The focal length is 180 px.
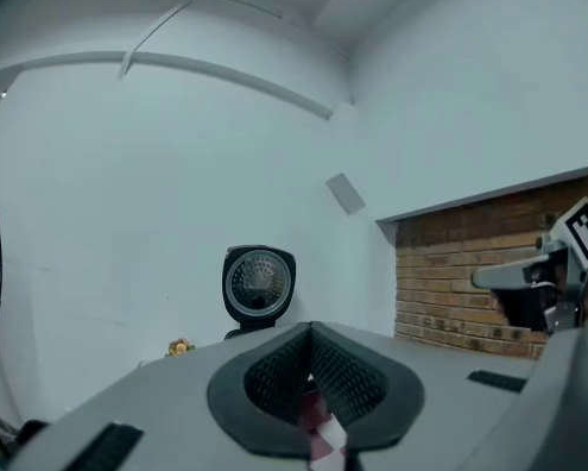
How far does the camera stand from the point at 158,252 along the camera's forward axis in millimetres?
592

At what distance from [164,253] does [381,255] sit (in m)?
0.982

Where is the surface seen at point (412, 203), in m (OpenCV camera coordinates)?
(0.524, -0.143, 0.690)

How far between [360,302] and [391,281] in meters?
0.215

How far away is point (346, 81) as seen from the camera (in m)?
1.147

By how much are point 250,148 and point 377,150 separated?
0.690 m

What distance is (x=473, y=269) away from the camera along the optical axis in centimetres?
52.4

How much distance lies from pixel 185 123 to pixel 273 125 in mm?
438

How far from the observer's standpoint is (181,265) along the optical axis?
2.043 ft

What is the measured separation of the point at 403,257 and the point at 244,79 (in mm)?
1311

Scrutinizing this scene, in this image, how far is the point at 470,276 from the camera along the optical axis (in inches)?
20.76

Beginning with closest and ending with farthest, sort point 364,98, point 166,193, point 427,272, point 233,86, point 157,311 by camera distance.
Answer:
point 157,311 < point 166,193 < point 427,272 < point 233,86 < point 364,98

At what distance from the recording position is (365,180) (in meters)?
0.895

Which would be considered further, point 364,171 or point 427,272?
point 364,171

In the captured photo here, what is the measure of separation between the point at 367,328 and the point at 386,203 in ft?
2.060

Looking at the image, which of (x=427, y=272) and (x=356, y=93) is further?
(x=356, y=93)

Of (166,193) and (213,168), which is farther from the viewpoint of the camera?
(213,168)

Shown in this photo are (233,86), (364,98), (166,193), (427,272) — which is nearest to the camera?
(166,193)

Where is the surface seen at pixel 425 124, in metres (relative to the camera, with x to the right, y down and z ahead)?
(0.605, -0.528, 0.632)

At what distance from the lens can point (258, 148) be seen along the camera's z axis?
0.822 meters

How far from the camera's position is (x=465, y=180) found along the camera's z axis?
487mm

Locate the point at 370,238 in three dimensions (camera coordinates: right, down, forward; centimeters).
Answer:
(38.0, 1.4, 84.8)

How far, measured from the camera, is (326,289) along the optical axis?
87.7 centimetres
